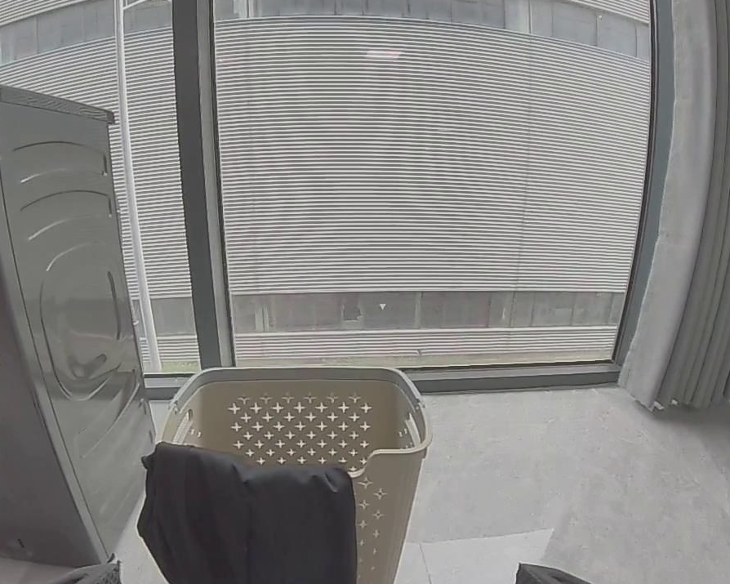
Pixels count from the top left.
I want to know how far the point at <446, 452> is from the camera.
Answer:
106.0 centimeters
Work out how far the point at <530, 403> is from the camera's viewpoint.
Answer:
133.1 centimeters
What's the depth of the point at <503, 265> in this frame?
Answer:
137.6 centimeters
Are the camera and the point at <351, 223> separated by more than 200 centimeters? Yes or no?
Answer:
no
